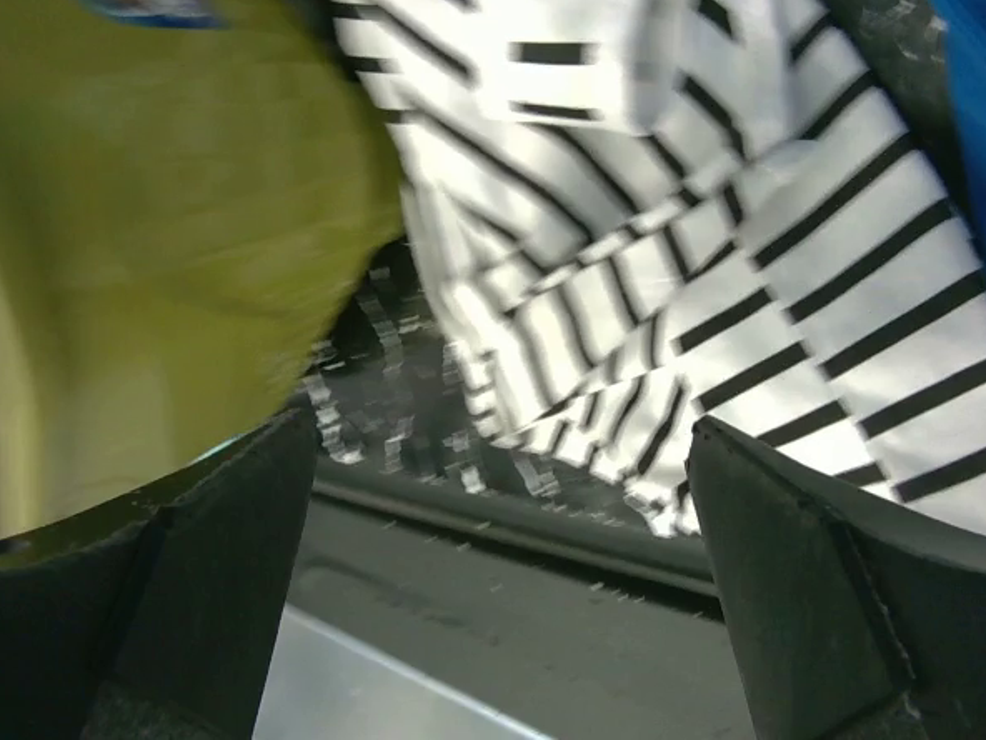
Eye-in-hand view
**Question:** Is the striped cloth seen at <677, 215> leftwards compared to the claw?
a: No b: Yes
**Answer:** a

**Question:** Please estimate how far the striped cloth seen at <677, 215> lies ahead of the gripper tips along its pointing axis.
a: 160 millimeters b: 268 millimeters c: 57 millimeters d: 96 millimeters
**Answer:** c

